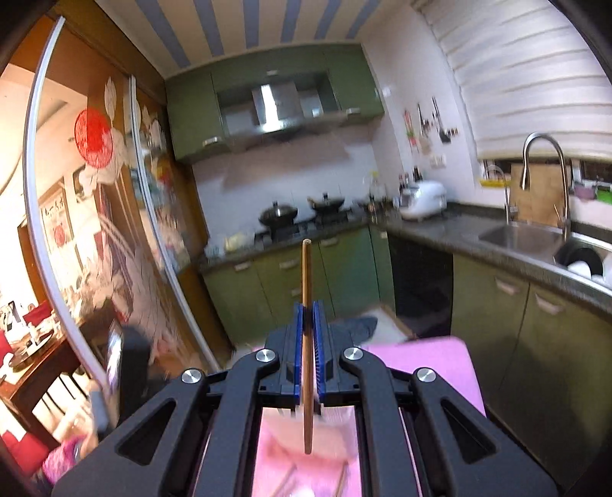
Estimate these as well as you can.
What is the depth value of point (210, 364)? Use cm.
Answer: 131.3 cm
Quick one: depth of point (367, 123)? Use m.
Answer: 2.016 m
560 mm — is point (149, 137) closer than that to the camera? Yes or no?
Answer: no
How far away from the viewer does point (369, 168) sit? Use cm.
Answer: 216.4 cm
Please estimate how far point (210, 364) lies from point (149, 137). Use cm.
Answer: 155.5 cm
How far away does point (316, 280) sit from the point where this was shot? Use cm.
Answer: 174.7 cm
